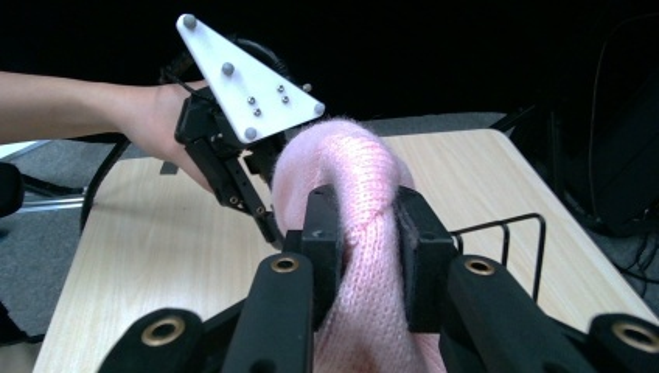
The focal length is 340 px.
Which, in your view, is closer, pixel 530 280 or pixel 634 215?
pixel 530 280

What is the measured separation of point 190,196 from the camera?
1.412 ft

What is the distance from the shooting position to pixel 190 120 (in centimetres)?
22.4

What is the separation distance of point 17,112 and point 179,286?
0.670ft

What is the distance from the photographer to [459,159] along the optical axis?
51.5 centimetres

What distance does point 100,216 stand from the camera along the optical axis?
1.317ft

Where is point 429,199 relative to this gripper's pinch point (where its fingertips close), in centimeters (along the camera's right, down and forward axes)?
(12.7, 1.2, 34.3)

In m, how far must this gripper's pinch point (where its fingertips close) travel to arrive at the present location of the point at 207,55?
0.122

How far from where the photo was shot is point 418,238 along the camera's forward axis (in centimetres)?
7.7

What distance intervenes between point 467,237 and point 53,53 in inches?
44.83

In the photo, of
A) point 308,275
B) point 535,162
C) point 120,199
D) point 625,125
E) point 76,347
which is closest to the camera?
point 308,275

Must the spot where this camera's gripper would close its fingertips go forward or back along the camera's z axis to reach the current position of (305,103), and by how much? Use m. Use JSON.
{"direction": "forward", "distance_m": 0.099}

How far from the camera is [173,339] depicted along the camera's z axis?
5.4 centimetres

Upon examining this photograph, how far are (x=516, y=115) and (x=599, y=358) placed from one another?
1537 millimetres

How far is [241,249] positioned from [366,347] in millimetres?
326

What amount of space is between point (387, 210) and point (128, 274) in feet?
1.189

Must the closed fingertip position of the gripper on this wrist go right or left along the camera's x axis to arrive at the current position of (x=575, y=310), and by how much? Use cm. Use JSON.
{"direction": "right", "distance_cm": 25.5}

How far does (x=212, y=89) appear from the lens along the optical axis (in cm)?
18.1

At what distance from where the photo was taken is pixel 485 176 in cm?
49.4

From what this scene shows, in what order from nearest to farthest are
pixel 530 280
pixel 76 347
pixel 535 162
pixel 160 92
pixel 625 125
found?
pixel 160 92
pixel 76 347
pixel 530 280
pixel 625 125
pixel 535 162

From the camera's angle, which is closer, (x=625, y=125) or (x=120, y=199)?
(x=120, y=199)

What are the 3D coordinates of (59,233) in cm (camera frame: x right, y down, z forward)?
(-90.7, 16.1, 113.0)

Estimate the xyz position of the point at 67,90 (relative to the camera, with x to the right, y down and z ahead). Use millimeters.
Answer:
(-205, -75, 263)

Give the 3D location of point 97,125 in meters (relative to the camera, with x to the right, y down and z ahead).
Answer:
(-0.190, -0.050, 0.275)

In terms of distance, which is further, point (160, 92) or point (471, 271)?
point (160, 92)

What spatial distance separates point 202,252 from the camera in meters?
0.378

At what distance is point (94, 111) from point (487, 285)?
1.003 feet
